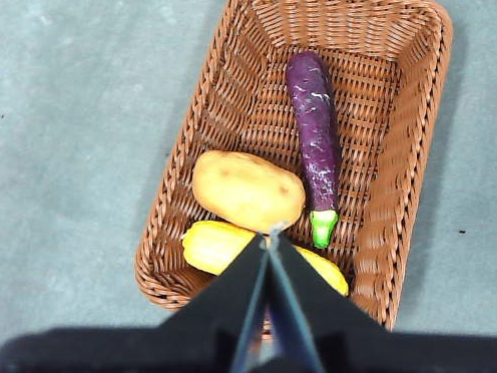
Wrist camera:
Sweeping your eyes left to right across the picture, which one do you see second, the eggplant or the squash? The eggplant.
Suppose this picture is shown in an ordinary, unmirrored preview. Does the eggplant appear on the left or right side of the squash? Right.
